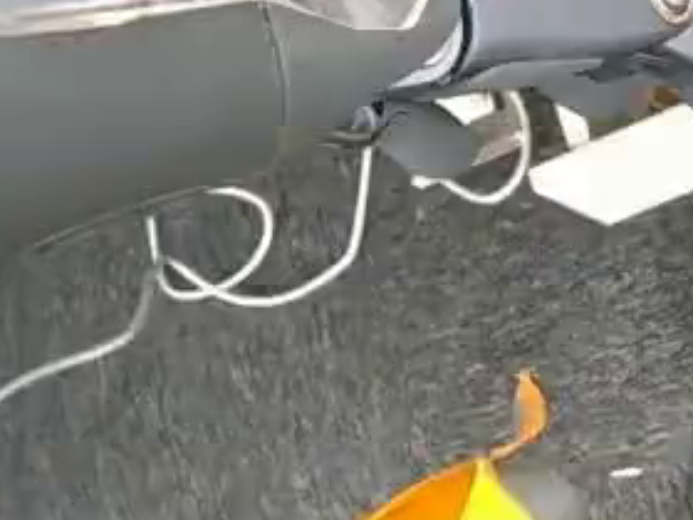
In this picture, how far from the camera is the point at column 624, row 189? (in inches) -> 30 inches.
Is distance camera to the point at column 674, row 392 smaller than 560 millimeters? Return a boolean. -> False
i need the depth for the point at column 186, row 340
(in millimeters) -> 1089 millimeters.
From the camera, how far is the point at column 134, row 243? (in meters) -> 1.14 meters.
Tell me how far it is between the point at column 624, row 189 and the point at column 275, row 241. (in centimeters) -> 38 centimeters.
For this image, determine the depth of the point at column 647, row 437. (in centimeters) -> 82 centimeters.
